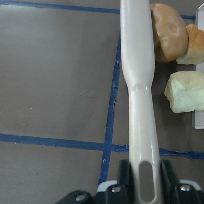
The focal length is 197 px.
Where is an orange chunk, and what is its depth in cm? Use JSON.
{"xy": [196, 42], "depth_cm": 27.2}
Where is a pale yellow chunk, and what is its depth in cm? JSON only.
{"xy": [190, 91], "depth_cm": 24.4}
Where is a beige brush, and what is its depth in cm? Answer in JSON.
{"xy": [139, 106], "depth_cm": 17.1}
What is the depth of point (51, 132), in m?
0.264
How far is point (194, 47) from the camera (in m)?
0.274
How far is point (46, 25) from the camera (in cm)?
33.4
